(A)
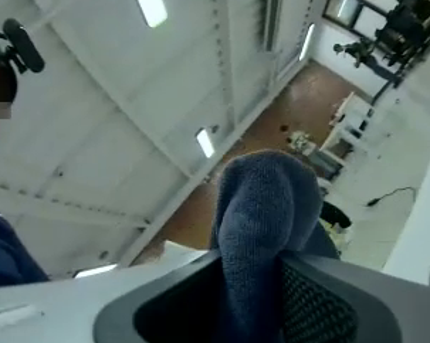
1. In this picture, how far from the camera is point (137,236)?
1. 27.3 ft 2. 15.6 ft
2
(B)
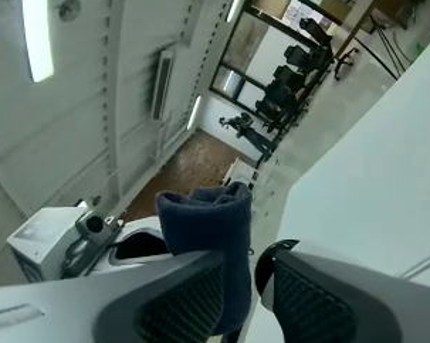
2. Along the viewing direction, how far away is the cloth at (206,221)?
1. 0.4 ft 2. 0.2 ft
1
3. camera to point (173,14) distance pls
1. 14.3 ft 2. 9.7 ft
2
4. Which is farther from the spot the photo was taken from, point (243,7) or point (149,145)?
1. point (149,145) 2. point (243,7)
1
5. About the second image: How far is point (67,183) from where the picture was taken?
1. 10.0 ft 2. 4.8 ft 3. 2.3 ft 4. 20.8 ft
1
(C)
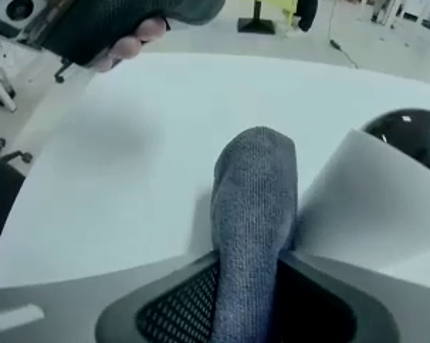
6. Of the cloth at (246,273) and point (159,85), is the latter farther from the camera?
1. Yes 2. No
1
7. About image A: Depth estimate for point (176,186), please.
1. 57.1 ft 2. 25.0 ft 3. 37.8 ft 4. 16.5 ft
4
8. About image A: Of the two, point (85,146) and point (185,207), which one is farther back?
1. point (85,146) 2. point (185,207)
2
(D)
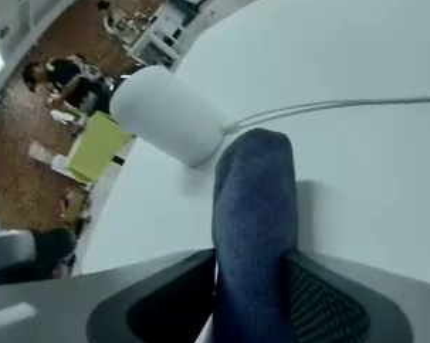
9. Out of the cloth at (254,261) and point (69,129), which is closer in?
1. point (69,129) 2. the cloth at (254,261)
2
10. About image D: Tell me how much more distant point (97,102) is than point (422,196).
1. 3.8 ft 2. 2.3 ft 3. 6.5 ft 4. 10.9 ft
3
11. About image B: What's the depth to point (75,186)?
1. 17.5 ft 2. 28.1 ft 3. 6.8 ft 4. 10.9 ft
4
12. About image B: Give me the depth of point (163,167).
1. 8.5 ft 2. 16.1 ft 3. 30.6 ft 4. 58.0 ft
2
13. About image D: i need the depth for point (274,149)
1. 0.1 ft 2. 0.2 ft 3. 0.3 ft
3
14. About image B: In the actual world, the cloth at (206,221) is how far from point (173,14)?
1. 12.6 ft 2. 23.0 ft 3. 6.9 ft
1
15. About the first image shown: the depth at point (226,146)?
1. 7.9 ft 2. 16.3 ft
2
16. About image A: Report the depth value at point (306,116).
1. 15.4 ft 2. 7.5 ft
1
